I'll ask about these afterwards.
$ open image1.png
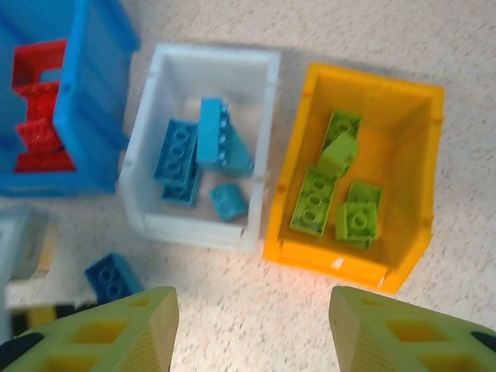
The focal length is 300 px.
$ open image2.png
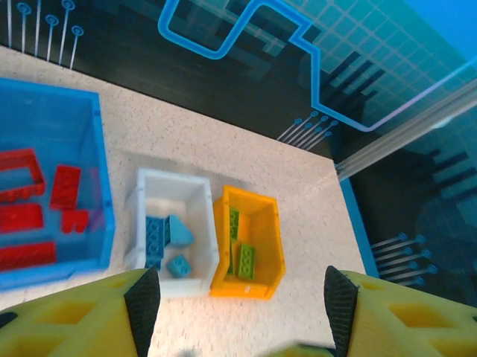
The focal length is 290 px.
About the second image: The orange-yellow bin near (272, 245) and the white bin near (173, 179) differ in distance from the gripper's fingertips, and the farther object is the orange-yellow bin.
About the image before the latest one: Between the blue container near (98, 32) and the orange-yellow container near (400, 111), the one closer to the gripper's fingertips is the orange-yellow container.
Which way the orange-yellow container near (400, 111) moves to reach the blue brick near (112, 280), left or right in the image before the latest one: left.
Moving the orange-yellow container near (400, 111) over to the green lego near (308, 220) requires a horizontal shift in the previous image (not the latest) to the left.
